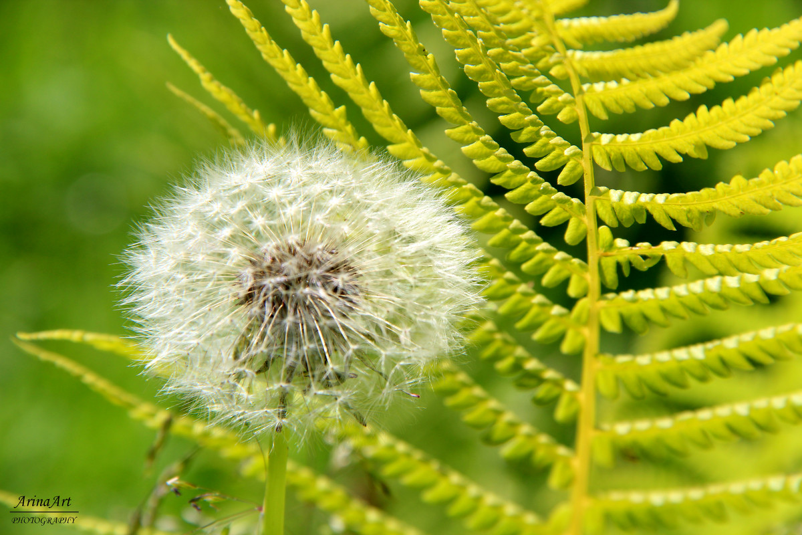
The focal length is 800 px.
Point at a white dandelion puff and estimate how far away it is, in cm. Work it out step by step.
Position in the image: (298, 285)
Endpoints: (127, 304), (469, 265)
Span in the image = sqrt((469 - 127)**2 + (304 - 265)**2) = 344 px
Physical span ~ 4.5 cm
Distance from the camera = focal length * physical span / span in the image = 800 * 4.5 / 344 = 10.5 cm
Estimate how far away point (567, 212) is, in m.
0.094
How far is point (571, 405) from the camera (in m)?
0.107
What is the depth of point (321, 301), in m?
0.103
